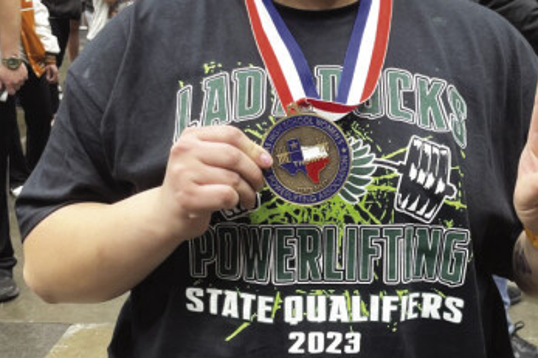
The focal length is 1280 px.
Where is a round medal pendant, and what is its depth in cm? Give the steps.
Pixel: (307, 158)
Endpoints: (300, 113), (313, 203)
Span in pixels = √((313 - 300)² + (203 - 113)²) = 91 px
Physical span ≈ 7.3 cm
Distance = focal length × physical span / span in pixels = 1280 × 7.3 / 91 = 102.7 cm
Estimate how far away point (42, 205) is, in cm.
111.0
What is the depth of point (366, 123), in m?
1.064
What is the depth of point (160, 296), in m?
1.116
